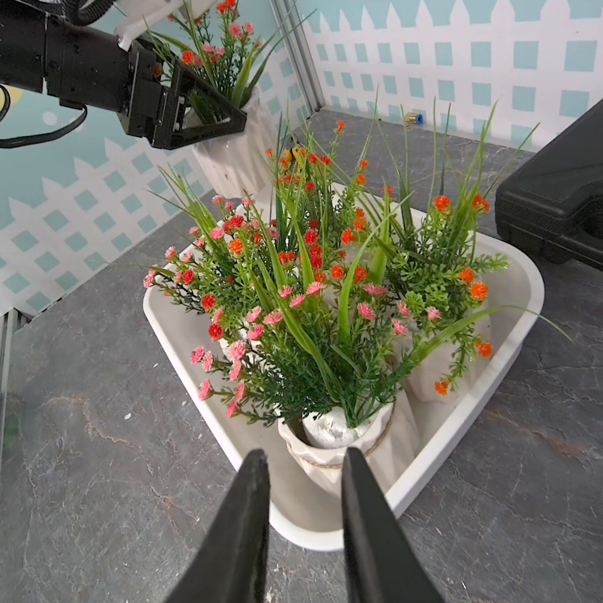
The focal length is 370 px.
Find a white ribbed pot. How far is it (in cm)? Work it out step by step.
Location: (386, 444)
Endpoints: (298, 464), (418, 435)
Size in pixels = sqrt((418 - 298)**2 + (464 - 435)**2) = 123 px
True size ~ 8.2 cm
Depth = focal length * true size / size in pixels = 370 * 8.2 / 123 = 24.7 cm
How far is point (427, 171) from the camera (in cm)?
51.1
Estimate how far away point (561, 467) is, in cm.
24.3
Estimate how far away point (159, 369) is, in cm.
44.7
